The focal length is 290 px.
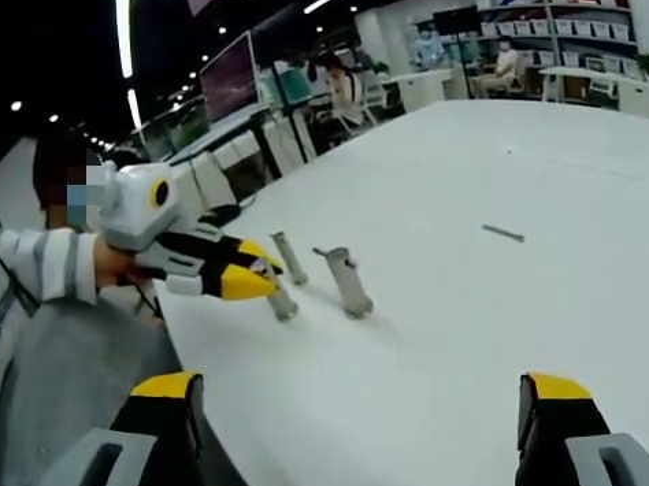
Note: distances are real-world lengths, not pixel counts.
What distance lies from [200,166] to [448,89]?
138.31 inches

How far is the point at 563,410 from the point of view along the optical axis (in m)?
0.056

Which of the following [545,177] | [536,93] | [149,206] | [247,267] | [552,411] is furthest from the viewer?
[536,93]

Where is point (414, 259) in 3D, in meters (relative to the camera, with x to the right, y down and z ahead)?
(0.093, 0.017, 0.290)

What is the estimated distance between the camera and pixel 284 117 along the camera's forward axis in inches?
82.86

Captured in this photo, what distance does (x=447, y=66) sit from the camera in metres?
3.612

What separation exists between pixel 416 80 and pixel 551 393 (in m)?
3.650

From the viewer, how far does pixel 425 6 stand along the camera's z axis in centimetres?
391.0

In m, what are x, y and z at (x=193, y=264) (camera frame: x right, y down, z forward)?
(-0.116, 0.019, 0.238)

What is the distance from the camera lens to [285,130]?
6.845 feet

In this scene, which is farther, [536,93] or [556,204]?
[536,93]

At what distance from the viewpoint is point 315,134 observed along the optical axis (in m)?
2.508

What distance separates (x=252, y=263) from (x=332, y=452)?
7.10 inches

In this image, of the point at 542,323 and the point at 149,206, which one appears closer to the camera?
the point at 542,323

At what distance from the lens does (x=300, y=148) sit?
2.123 metres

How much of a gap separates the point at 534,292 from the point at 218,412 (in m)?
0.291

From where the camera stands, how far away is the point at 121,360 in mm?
236

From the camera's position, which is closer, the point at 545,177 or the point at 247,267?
the point at 247,267

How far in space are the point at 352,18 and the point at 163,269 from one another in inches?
263.08

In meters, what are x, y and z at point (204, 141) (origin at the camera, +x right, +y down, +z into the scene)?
(-0.314, -0.261, 0.676)

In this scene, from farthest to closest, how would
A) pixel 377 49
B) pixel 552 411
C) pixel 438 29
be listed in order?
pixel 377 49 → pixel 438 29 → pixel 552 411

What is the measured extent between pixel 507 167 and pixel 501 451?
419 millimetres

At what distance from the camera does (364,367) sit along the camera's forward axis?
205 mm
